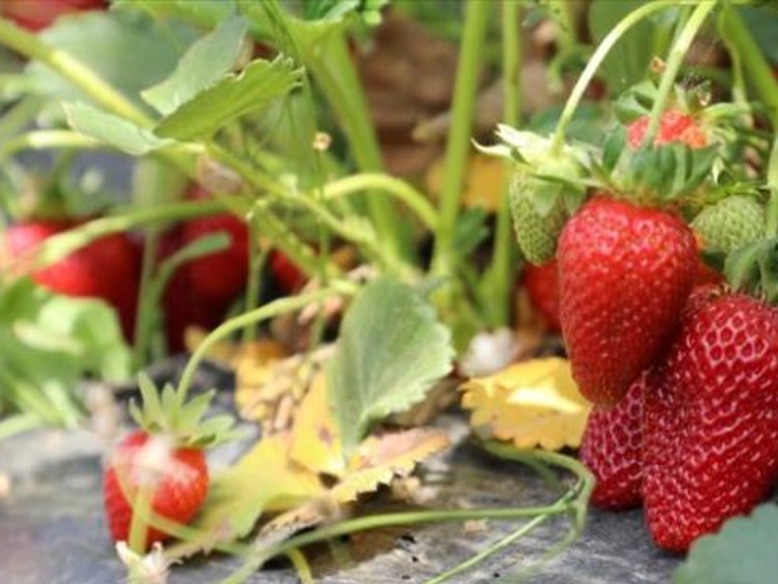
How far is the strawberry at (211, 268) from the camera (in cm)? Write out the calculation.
Endpoints: (216, 212), (215, 303)
True span ~ 2.5 cm
Apparent span = sqrt((216 - 215)**2 + (303 - 212)**2) = 91 px
Focal length ~ 2800 px
Depth = focal length * true span / apparent span = 2800 * 2.5 / 91 = 76.9 cm
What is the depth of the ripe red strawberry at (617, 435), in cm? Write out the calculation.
Endpoints: (638, 378), (630, 509)
True span ~ 2.7 cm
Apparent span = sqrt((638 - 630)**2 + (509 - 378)**2) = 131 px
Depth = focal length * true span / apparent span = 2800 * 2.7 / 131 = 57.7 cm
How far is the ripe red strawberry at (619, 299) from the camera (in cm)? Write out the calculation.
Endpoints: (608, 194), (608, 405)
True span ~ 4.0 cm
Apparent span = 405 - 194 = 211 px
Depth = focal length * true span / apparent span = 2800 * 4.0 / 211 = 53.1 cm
